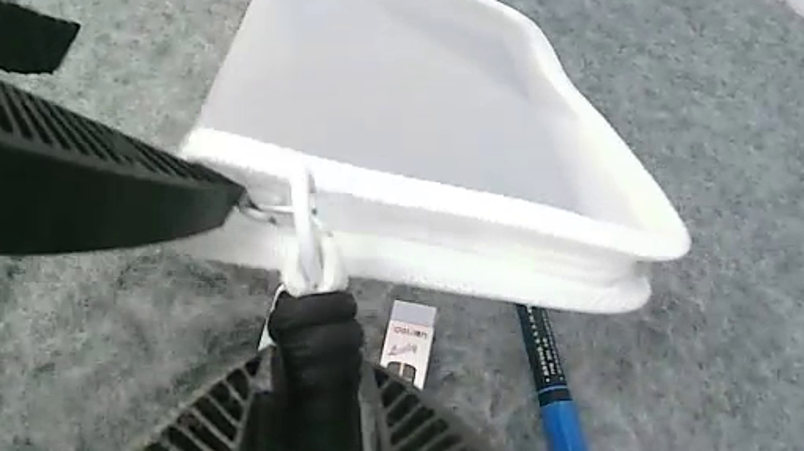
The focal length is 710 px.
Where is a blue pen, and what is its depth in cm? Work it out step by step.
Location: (560, 420)
Edge pixels: (540, 419), (578, 411)
Span in the image = sqrt((578 - 540)**2 + (419 - 411)**2) = 39 px
True span ~ 1.3 cm
Distance from the camera = focal length * true span / span in the image = 710 * 1.3 / 39 = 23.7 cm
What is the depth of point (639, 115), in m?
0.333
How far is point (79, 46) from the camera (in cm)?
30.2
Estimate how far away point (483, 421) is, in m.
0.248
